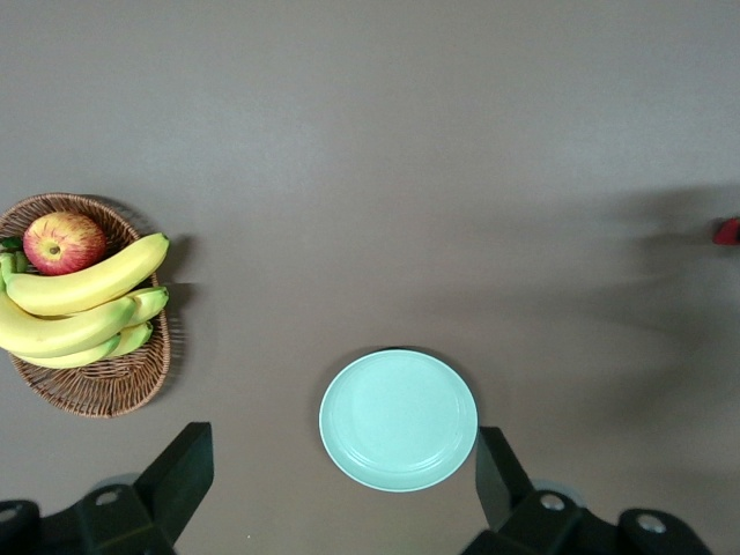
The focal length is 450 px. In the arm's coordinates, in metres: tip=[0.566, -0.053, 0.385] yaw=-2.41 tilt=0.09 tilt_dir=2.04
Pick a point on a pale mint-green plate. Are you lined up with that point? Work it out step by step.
Pale mint-green plate: pixel (397, 415)
Spot straight below the gripper: (373, 276)
Gap right in the picture ≈ 0.028 m
Gap up in the picture ≈ -0.184 m
Picture right, in the arm's axes = (cos(yaw), sin(yaw)) = (cos(-2.41), sin(-2.41)) = (-0.744, -0.668)
Picture up, in the arm's axes = (-sin(yaw), cos(yaw)) = (0.668, -0.744)
Move = gap right · picture right + gap up · picture up = 0.028 · (-0.744, -0.668) + (-0.184) · (0.668, -0.744) = (-0.144, 0.118) m
New position = tip + move = (0.566, -0.053) + (-0.144, 0.118) = (0.422, 0.065) m
Length of the move = √((-0.144)² + 0.118²) = 0.186 m
Lined up (within 0.02 m)? 0.186 ≥ 0.02, so no
